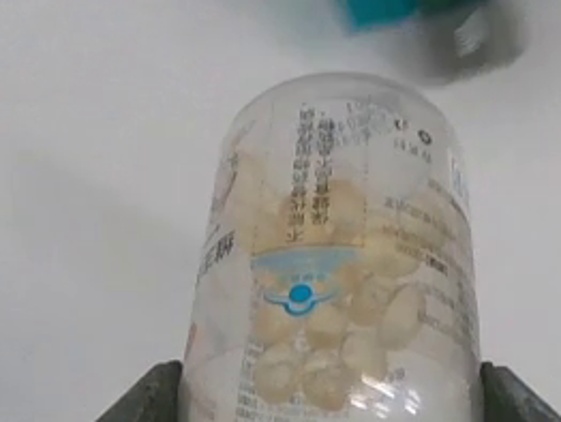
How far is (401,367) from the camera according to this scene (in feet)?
0.39

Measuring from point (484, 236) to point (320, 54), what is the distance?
10.9cm

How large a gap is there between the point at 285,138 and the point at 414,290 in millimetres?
38

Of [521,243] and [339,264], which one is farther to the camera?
[521,243]

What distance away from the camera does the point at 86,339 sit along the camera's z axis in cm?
38.7

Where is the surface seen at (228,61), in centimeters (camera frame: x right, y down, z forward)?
(-2.2, -6.4, 37.3)

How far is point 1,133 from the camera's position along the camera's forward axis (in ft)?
1.25

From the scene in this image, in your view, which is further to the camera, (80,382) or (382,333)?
(80,382)

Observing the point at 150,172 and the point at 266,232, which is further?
the point at 150,172

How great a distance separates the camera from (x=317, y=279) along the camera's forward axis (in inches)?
4.98

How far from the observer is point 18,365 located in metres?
0.39

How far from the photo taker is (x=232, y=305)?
0.13 metres

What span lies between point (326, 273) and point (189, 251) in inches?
10.20

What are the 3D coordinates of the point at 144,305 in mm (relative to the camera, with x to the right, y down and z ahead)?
(-61, 43, 384)

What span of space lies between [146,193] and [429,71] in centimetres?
13.6

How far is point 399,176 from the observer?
0.462 ft

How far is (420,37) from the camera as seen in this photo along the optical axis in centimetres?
34.8
